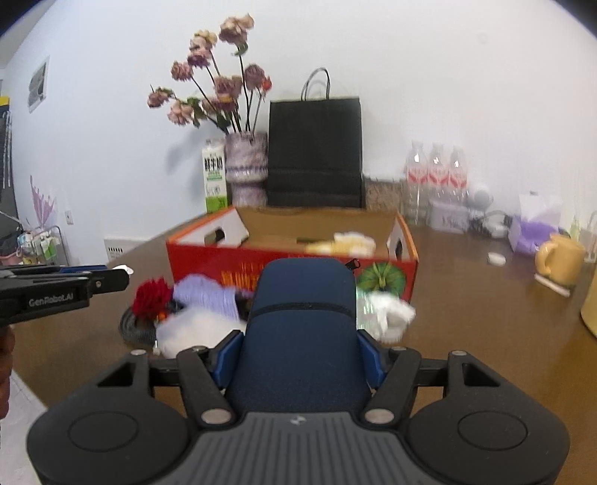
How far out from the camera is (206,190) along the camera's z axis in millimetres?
817

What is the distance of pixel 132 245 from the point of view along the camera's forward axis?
1144 millimetres

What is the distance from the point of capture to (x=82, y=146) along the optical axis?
3.313 ft

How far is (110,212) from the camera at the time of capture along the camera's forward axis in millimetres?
1113

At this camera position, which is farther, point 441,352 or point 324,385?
point 441,352

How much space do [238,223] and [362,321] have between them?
15.18 inches

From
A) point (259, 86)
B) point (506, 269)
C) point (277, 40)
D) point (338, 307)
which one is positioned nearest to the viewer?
point (338, 307)

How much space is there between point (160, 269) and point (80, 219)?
1288 mm

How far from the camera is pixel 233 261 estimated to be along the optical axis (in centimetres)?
34.2

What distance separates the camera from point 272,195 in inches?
30.00

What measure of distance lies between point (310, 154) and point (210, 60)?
376 mm

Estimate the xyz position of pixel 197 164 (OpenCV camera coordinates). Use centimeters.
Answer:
(-36.8, -37.8, 90.3)

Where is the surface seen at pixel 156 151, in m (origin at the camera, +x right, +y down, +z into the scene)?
(-0.567, -0.466, 0.924)

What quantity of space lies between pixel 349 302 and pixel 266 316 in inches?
1.76

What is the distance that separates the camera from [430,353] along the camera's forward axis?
25.2 centimetres

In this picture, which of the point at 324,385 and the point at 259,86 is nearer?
the point at 324,385

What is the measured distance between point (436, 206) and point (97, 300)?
2.483ft

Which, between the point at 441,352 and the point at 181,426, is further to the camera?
the point at 441,352

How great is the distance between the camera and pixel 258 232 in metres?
0.570

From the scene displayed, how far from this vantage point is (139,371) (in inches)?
2.82

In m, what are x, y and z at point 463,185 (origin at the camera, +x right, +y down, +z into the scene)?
(0.462, -0.236, 0.657)

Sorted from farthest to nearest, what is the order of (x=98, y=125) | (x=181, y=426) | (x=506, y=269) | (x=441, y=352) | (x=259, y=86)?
(x=98, y=125), (x=259, y=86), (x=506, y=269), (x=441, y=352), (x=181, y=426)
